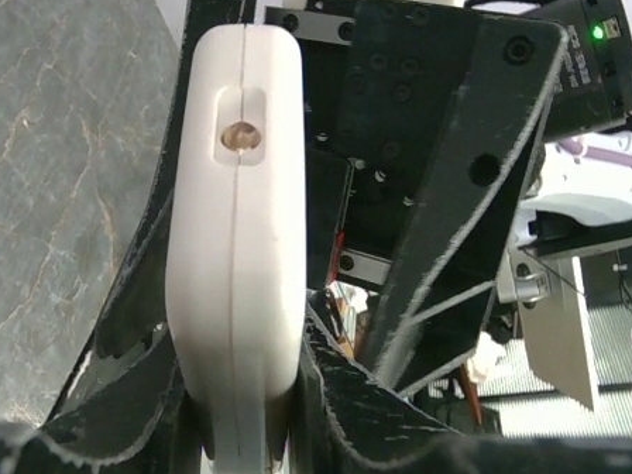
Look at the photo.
Find the distance between pixel (579, 423) and the camera. (Unit: centimetres) Return JSON. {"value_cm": 423.0}
Does pixel (230, 292) lie beyond 9 cm of the camera? Return JSON. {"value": false}
Who is nearer to the camera, pixel (342, 233) or pixel (16, 295)? Return JSON. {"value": "pixel (342, 233)"}
Which has the lower depth value, pixel (605, 285) or pixel (627, 325)? Return JSON. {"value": "pixel (605, 285)"}
From where this photo was taken, how far away is pixel (282, 148)? (Unit: centimetres) Return JSON. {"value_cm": 7.8}
What's the length of the vector from pixel (627, 325) to pixel (579, 423)? (Unit: centimetres) Return JSON. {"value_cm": 98.0}
